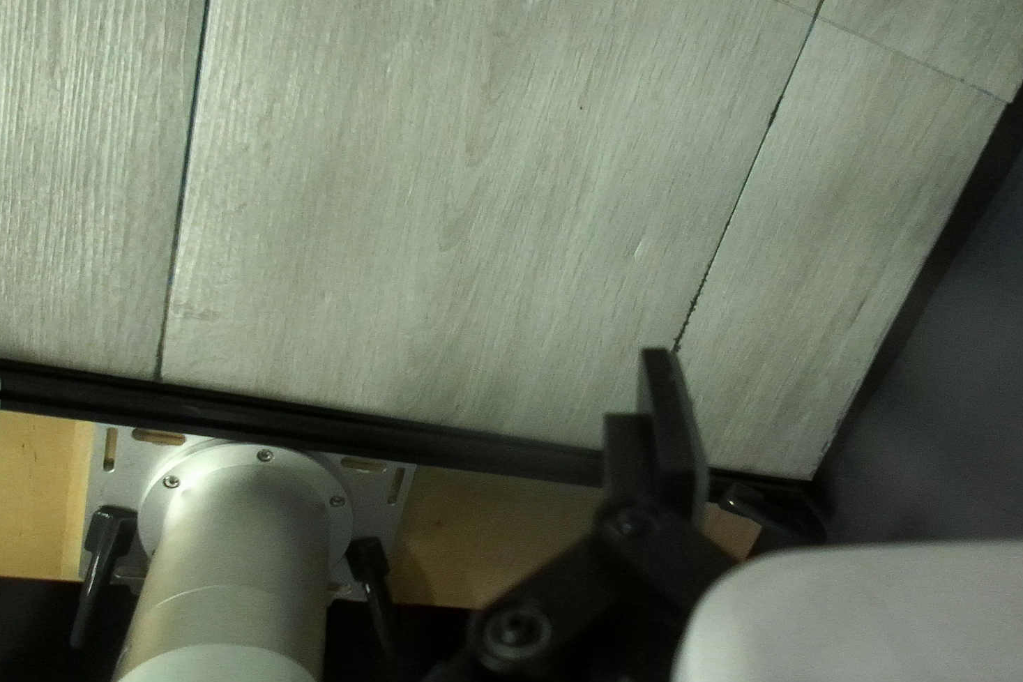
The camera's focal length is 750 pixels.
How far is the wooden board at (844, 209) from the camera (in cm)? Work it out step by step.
Physical span ≈ 29.5 cm
Edge pixels: (730, 467), (911, 60)
Span in the image = √((911 − 730)² + (467 − 60)²) = 445 px
Depth = focal length × physical span ÷ span in the image = 750 × 29.5 ÷ 445 = 49.7 cm
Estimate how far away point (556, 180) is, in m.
0.429
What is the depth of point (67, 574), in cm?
46.8
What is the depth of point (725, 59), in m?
0.420
